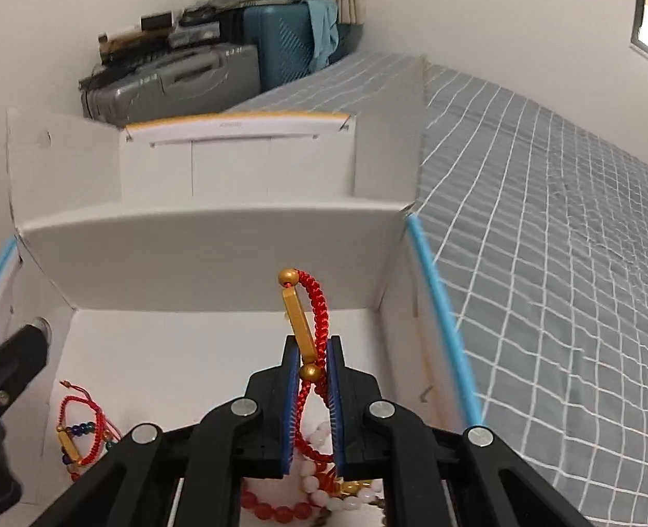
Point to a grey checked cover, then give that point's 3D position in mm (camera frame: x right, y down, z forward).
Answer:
(566,268), at (353, 6, 366)

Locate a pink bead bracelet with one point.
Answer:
(334, 495)

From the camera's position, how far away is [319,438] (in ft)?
0.688

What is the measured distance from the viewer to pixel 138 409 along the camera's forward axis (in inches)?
8.32

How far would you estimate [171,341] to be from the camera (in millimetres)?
257

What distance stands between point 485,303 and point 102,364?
0.390 meters

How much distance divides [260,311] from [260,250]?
0.079 m

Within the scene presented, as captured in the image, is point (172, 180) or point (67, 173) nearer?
point (67, 173)

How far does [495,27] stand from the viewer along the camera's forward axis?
2.353 ft

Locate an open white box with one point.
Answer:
(215, 252)

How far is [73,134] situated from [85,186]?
66 mm

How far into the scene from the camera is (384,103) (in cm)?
27.9

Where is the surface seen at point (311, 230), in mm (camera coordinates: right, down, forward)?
(-8, -23, 218)

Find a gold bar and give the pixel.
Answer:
(302, 314)

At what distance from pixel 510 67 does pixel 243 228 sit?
1091 millimetres

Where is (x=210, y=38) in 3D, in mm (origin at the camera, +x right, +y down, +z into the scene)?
(-289, -586, 635)

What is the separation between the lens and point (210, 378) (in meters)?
0.239

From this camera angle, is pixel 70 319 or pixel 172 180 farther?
pixel 172 180

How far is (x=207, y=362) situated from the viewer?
0.248 meters

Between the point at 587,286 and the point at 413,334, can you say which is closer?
the point at 413,334

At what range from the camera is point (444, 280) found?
1.080ft
